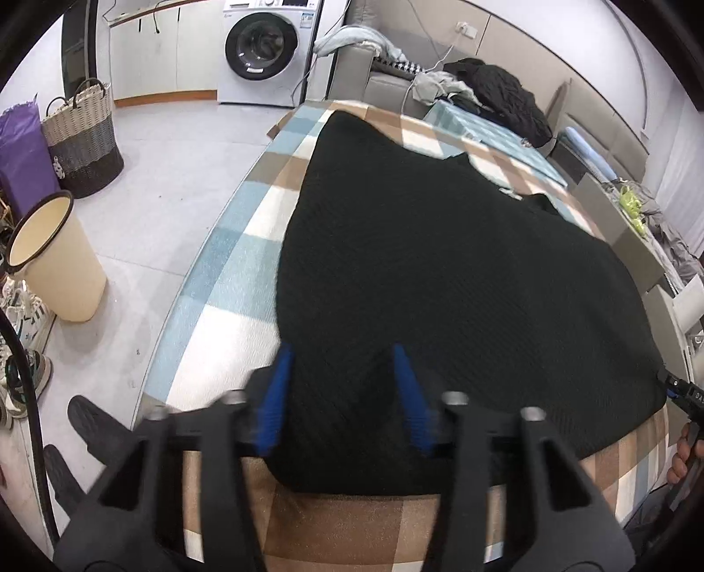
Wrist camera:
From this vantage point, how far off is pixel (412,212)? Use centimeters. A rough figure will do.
Around 22 cm.
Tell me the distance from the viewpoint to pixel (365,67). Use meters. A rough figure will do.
It's 1.14 m away.
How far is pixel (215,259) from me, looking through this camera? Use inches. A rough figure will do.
It's roughly 7 in from the lens.
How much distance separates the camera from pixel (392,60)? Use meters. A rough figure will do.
Pixel (392,60) sits about 1.19 m away.
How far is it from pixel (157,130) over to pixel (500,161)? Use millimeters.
Somewhere around 1787 mm.
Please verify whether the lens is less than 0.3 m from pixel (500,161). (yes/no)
No.
